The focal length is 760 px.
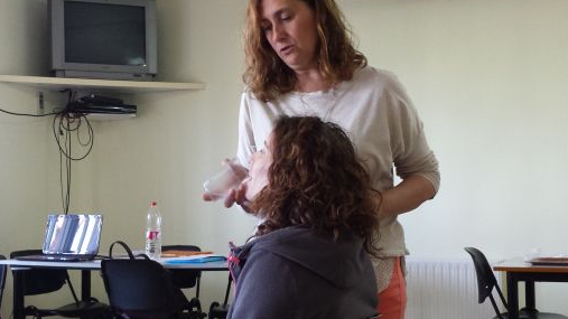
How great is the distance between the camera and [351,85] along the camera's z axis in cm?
152

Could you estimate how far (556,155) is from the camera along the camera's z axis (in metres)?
4.69

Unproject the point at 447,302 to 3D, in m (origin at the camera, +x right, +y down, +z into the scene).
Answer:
(1.01, 0.89, 4.72)

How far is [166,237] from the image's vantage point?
5634 millimetres

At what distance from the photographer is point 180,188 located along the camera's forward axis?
558 centimetres

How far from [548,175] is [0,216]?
3484mm

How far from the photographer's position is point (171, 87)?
543 cm

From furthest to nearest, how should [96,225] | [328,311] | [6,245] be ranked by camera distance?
1. [6,245]
2. [96,225]
3. [328,311]

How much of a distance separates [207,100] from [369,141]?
4148 millimetres

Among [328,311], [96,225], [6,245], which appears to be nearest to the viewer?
[328,311]

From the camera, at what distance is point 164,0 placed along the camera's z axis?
574 centimetres

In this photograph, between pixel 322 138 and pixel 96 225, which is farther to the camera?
pixel 96 225

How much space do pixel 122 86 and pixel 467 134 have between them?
2.34 meters

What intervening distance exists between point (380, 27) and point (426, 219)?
130 centimetres

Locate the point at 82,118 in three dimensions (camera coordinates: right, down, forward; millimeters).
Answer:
(-1495, -307, 5645)

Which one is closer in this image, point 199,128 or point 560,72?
point 560,72

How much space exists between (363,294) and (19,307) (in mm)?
3390

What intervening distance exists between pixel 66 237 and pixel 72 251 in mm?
92

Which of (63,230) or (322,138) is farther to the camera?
(63,230)

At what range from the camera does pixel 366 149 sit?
147 centimetres

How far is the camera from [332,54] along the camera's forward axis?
4.94 feet

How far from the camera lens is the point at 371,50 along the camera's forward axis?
16.9 feet

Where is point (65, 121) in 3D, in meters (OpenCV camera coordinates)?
(-1.60, -0.28, 5.56)
